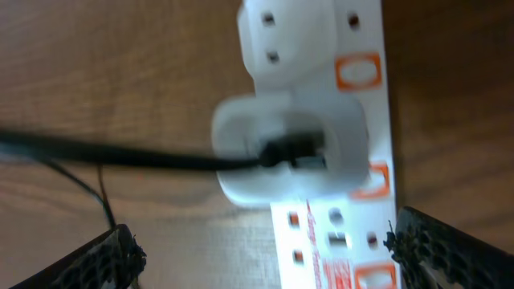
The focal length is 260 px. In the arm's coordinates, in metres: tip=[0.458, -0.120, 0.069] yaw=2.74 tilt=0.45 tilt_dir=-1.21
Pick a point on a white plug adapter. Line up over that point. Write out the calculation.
White plug adapter: at (287, 33)
Going straight down, the gripper lands at: (294, 183)
Error right in the picture ≈ 0.000 m
Error up in the picture ≈ 0.086 m
Picture right, in the arm's axes = (cos(yaw), sin(yaw)) = (cos(2.74), sin(2.74)) = (-0.920, 0.391)
Picture up, in the arm's axes = (-sin(yaw), cos(yaw)) = (-0.391, -0.920)
Move = error right × picture right + error up × picture up = 0.000 × (-0.920, 0.391) + 0.086 × (-0.391, -0.920) = (-0.034, -0.079) m
New position = tip + move = (0.458, -0.120) + (-0.034, -0.079) = (0.424, -0.199) m
Distance to move = √((-0.034)² + (-0.079)²) = 0.086 m
Lined up already (within 0.02 m)? 0.086 ≥ 0.02, so no
